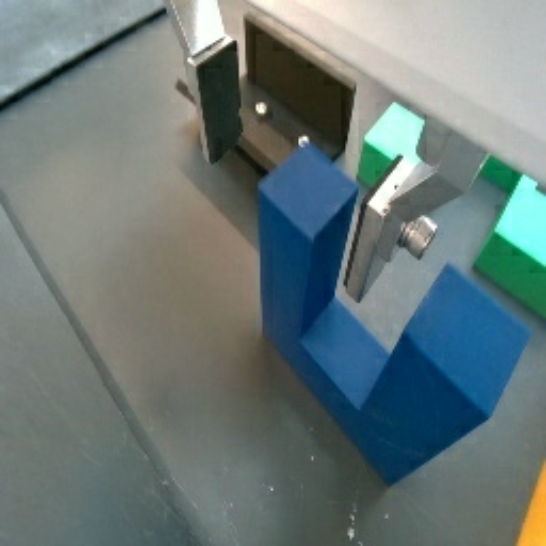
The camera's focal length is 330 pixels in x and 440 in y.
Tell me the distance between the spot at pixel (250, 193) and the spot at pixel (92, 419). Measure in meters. 0.164 m
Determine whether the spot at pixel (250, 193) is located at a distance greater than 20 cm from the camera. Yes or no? yes
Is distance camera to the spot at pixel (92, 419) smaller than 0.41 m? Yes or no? yes
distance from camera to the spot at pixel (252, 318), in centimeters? 22.4 cm
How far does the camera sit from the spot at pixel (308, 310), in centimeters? 16.4 cm
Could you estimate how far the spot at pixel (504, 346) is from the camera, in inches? 4.1 in
